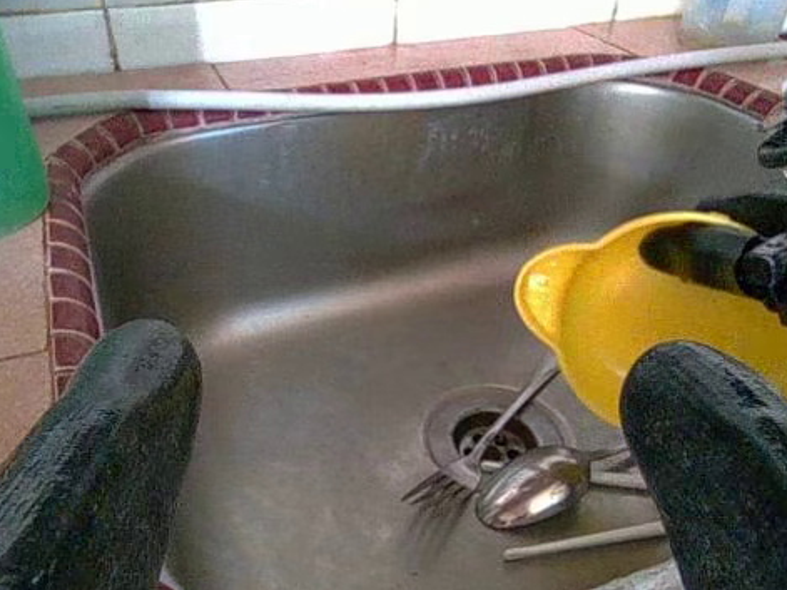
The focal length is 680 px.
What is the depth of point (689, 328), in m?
0.300
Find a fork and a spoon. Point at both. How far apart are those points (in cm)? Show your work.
Fork: pixel (453, 478), depth ≈ 37.0 cm
Spoon: pixel (542, 483), depth ≈ 36.2 cm
Gap in the image plane ≈ 4.7 cm
Depth gap = 37.0 - 36.2 = 0.8 cm
Straight-line distance = sqrt(gap in the image plane^2 + depth gap^2) = sqrt(4.7^2 + 0.8^2) = 4.8 cm
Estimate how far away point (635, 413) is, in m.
0.099
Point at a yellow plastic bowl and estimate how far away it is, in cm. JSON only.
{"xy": [590, 300], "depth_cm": 31.9}
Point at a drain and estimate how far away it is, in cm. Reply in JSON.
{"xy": [453, 428], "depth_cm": 39.9}
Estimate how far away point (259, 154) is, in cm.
38.4
